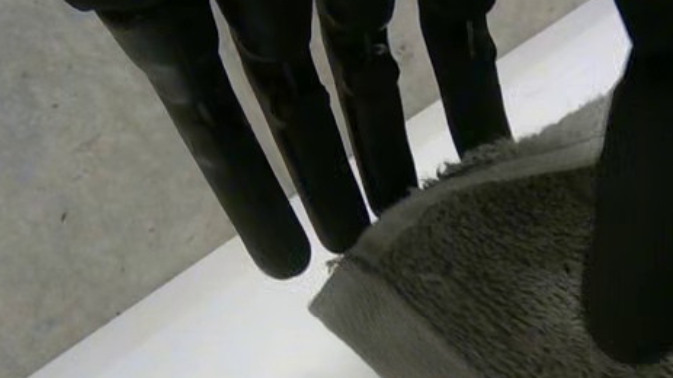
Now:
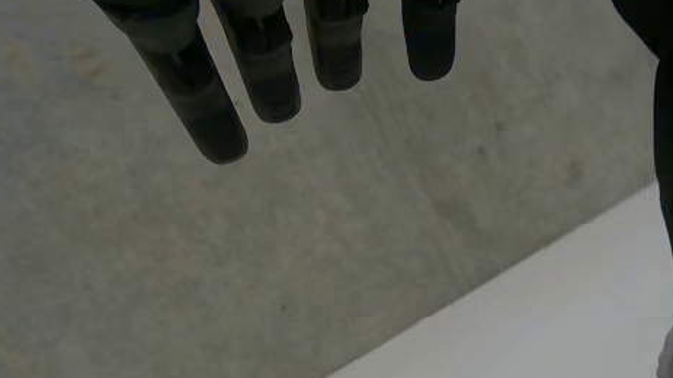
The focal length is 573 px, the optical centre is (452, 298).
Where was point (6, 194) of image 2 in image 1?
out of view
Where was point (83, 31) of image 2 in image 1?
out of view
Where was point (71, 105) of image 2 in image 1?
out of view
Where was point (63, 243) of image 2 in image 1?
out of view
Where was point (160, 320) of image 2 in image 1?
out of view
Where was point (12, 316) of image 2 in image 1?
out of view
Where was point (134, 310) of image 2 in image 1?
out of view
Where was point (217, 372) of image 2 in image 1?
out of view
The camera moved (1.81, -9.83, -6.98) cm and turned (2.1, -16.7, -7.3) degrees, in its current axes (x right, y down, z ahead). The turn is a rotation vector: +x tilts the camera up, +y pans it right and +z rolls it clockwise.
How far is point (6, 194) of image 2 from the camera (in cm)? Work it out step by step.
Same point in image 1: out of view, so can't triangulate
Depth ≈ 55.8 cm
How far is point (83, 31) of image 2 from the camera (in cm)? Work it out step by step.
Same point in image 1: out of view, so can't triangulate
Depth ≈ 56.1 cm
